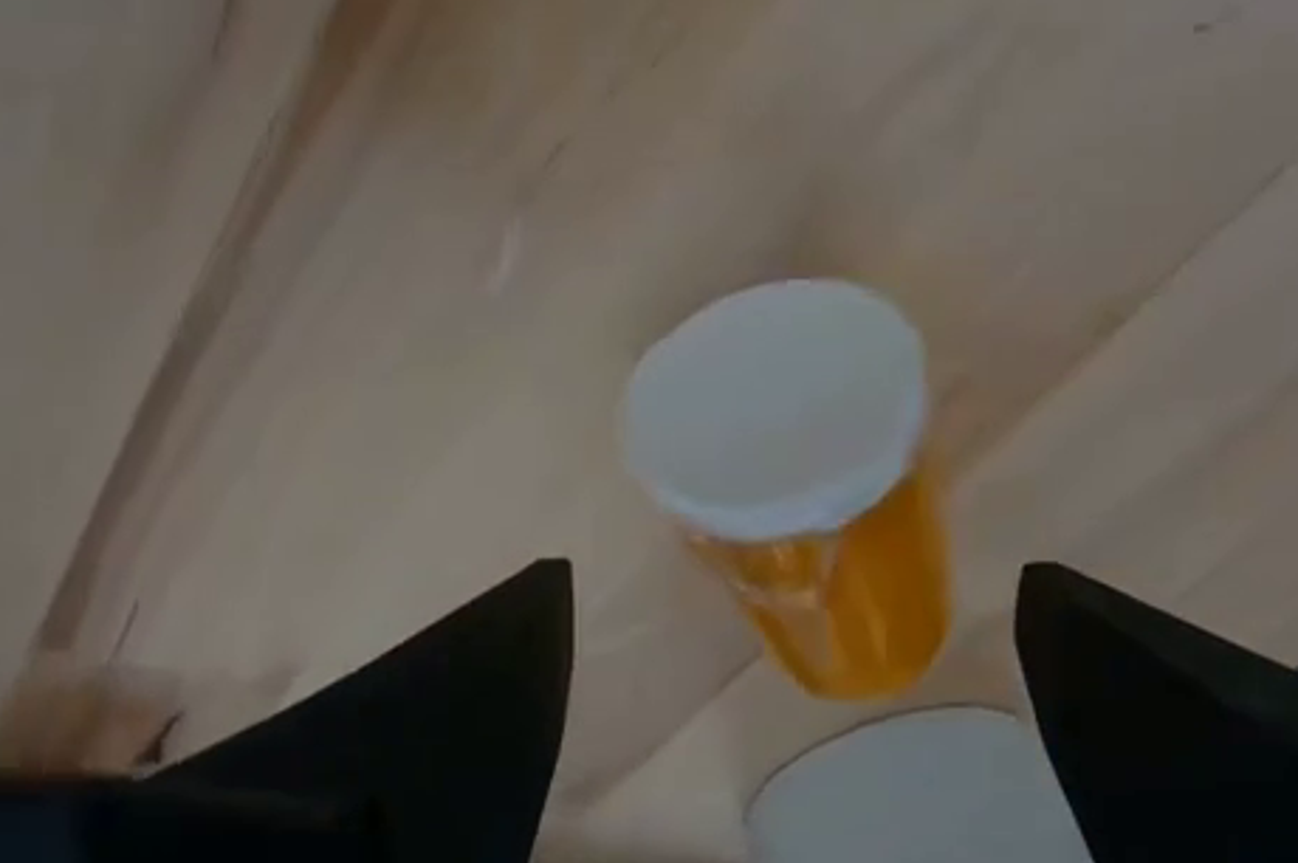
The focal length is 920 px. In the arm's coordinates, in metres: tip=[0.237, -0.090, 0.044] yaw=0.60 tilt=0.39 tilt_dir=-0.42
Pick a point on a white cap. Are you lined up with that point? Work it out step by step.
White cap: pixel (771, 415)
Going straight down, the gripper lands at: (781, 532)
Error right in the image: about 0.002 m
Error up in the image: about 0.008 m
Image right, in the arm's axes = (cos(yaw), sin(yaw)) = (cos(0.60), sin(0.60)) = (0.825, 0.565)
Image up, in the arm's axes = (-sin(yaw), cos(yaw)) = (-0.565, 0.825)
Move = error right * image right + error up * image up = 0.002 * (0.825, 0.565) + 0.008 * (-0.565, 0.825) = (-0.003, 0.008) m
Goal = tip + move = (0.237, -0.090) + (-0.003, 0.008) = (0.234, -0.082) m
Length of the move = sqrt((-0.003)^2 + 0.008^2) = 0.009 m
Lined up (within 0.02 m)? 0.009 < 0.02, so yes
